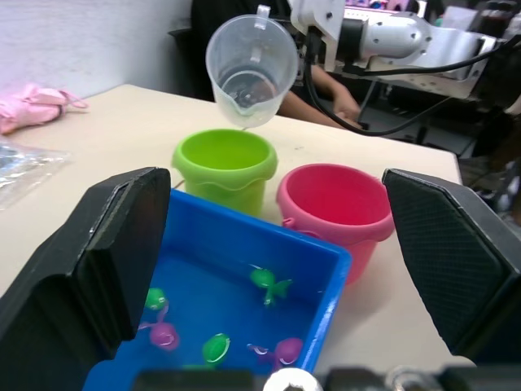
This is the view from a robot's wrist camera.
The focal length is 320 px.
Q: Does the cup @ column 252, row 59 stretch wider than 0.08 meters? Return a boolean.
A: true
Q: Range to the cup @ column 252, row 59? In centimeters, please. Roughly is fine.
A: roughly 36 centimeters
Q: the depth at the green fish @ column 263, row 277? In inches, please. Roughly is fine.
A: roughly 11 inches
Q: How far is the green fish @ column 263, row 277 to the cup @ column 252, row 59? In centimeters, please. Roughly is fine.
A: roughly 24 centimeters
